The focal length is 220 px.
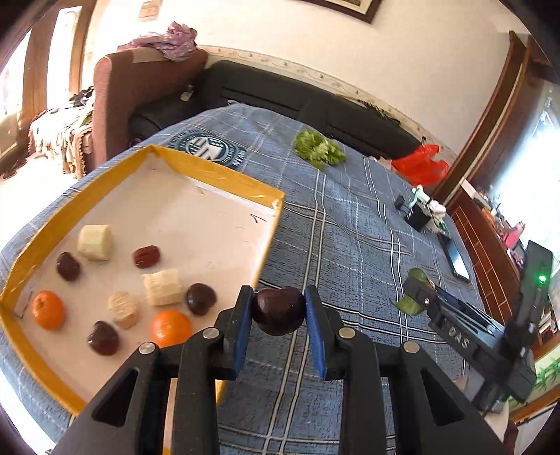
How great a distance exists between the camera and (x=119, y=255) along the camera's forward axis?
0.184 m

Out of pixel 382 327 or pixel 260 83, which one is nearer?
pixel 382 327

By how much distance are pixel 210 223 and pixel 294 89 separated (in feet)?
4.723

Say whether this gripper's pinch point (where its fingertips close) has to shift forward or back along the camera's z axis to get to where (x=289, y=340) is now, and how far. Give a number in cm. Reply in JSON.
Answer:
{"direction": "forward", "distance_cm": 6.6}

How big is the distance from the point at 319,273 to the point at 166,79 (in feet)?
5.022

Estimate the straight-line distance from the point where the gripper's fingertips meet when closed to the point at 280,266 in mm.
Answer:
127

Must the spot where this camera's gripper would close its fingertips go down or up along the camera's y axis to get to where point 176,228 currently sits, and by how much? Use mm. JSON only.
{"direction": "up", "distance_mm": 43}

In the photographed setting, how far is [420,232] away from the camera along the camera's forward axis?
0.459m

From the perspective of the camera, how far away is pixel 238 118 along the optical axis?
1.717 feet

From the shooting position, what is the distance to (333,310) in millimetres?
96

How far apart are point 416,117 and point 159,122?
1.874 m

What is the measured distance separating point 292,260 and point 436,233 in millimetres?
474

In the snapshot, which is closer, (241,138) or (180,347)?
(180,347)

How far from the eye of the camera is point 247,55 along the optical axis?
126.6cm

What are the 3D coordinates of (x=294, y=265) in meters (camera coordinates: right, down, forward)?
(0.019, 0.038, 0.264)

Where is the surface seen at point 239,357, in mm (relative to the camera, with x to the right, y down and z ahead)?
(-15, 48, 74)

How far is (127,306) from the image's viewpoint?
143 millimetres

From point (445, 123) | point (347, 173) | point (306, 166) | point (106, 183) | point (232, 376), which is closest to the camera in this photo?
point (232, 376)

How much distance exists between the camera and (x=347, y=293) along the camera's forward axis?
26.1 centimetres

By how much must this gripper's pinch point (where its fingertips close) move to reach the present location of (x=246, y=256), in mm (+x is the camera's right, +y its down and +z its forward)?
(-38, -11, 117)

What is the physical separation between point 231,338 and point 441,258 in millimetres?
525

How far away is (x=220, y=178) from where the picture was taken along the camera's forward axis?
0.293m

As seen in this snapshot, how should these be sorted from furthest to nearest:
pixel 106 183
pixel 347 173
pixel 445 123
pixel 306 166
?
1. pixel 445 123
2. pixel 347 173
3. pixel 306 166
4. pixel 106 183

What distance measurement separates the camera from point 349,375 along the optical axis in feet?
0.187

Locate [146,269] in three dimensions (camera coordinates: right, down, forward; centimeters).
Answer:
(-13.6, 3.5, 18.9)

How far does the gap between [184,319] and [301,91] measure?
5.144 ft

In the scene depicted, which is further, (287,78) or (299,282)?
(287,78)
